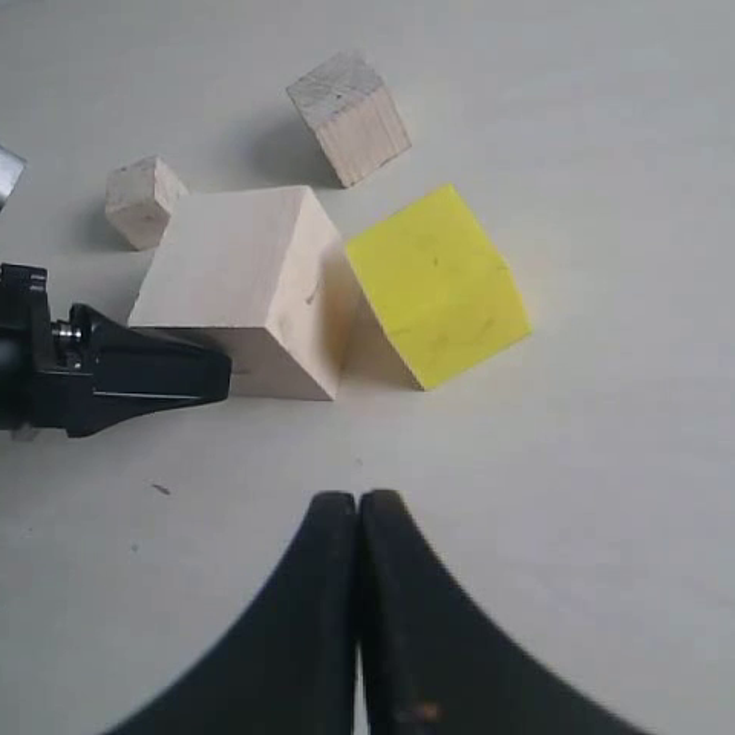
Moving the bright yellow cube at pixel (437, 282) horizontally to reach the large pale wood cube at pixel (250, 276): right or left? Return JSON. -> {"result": "left"}
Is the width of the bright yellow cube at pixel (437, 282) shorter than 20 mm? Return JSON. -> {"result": false}
